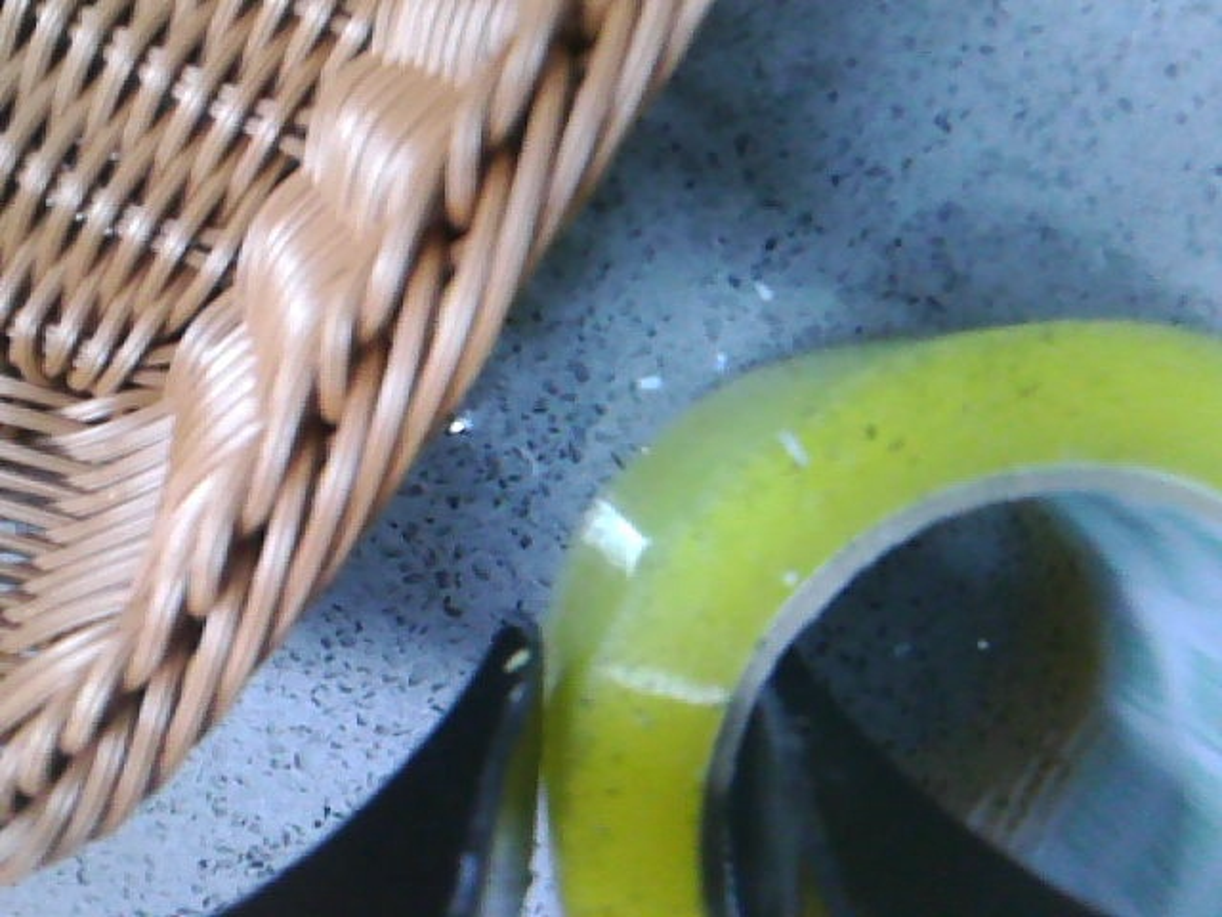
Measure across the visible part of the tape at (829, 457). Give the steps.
Real size ≈ 7.5 cm
Edge pixels: (544, 774), (1153, 324)
Size in the image = √((1153 − 544)² + (774 − 324)²) = 757 px
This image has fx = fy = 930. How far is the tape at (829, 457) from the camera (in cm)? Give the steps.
Distance from the camera = focal length × real size / size in the image = 930 × 7.5 / 757 = 9.2 cm
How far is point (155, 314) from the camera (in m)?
0.143
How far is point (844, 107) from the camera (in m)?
0.154
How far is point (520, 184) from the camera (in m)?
0.089
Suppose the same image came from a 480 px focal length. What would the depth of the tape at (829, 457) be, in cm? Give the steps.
Distance from the camera = focal length × real size / size in the image = 480 × 7.5 / 757 = 4.8 cm
